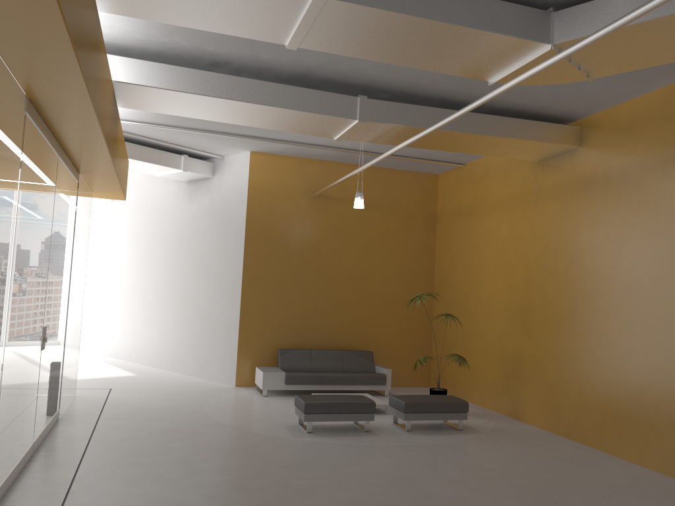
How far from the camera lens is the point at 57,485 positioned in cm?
522

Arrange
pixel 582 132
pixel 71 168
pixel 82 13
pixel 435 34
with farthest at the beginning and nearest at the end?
pixel 582 132 → pixel 71 168 → pixel 435 34 → pixel 82 13

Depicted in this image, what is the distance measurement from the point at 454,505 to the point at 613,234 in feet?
13.9

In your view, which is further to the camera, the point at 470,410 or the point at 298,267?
the point at 298,267

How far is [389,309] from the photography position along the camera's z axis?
12.0 m

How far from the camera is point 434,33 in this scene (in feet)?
16.5

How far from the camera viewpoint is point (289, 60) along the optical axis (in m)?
6.76

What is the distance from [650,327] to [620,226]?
1.35 meters

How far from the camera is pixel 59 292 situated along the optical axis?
7.11m

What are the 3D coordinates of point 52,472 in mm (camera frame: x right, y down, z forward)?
(-2718, 2090, 5573)

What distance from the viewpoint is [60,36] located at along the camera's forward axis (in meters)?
3.51

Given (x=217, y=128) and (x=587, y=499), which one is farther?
(x=217, y=128)

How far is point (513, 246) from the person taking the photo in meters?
9.69

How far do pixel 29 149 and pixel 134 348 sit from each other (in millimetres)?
9420

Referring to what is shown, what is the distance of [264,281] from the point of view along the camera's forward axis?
11.2 meters

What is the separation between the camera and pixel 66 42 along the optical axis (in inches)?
141

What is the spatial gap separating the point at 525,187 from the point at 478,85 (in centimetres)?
279

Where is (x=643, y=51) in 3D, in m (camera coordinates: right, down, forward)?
(2.69, -1.78, 5.14)

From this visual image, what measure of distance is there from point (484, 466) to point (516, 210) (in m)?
4.61

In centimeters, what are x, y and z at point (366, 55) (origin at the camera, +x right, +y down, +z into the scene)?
(27, -188, 554)

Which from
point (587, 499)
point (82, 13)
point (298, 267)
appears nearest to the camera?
point (82, 13)

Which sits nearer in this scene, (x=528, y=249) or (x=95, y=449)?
(x=95, y=449)

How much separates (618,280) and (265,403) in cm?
559
